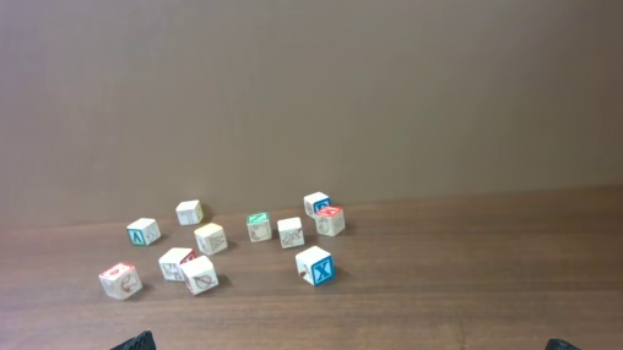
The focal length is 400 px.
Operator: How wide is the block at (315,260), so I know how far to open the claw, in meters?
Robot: 0.04
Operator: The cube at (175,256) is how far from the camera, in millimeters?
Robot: 488
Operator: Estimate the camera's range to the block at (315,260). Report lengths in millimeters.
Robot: 446
